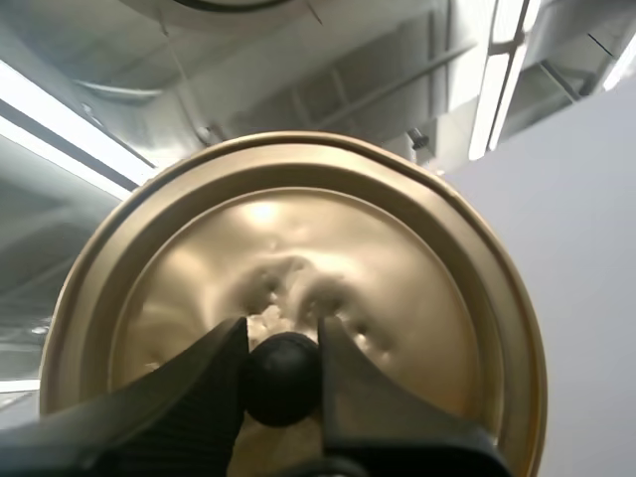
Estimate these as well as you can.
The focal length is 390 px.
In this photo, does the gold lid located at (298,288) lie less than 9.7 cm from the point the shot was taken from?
nope

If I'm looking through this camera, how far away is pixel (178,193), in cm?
14 cm

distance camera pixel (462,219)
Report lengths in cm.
14 cm

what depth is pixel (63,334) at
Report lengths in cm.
13 cm

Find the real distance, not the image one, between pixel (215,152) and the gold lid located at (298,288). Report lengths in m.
0.06 m

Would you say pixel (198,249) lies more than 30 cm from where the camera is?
nope

